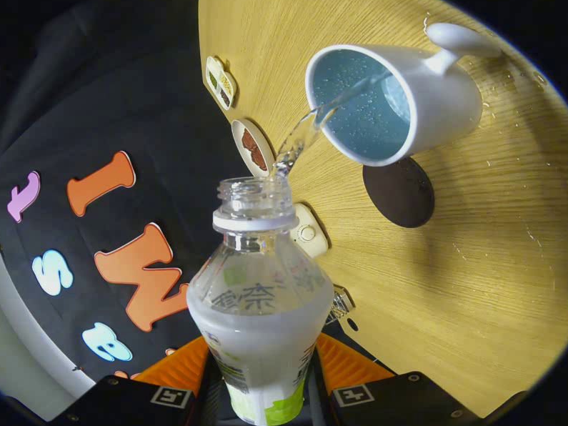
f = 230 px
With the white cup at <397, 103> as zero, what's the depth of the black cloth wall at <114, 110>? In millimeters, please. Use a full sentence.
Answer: Taking the white cup at <397, 103> as the reference, the black cloth wall at <114, 110> is farther away by 438 millimeters.
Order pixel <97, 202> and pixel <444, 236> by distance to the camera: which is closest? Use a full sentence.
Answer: Between pixel <97, 202> and pixel <444, 236>, the one that comes first in depth is pixel <444, 236>.
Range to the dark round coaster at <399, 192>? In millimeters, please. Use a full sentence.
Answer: Measured from the camera, the dark round coaster at <399, 192> is 218 millimeters away.
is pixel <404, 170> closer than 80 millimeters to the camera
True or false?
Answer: False.
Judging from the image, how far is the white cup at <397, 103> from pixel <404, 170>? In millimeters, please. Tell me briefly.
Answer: Straight-line distance, the white cup at <397, 103> to pixel <404, 170>: 79 millimeters.
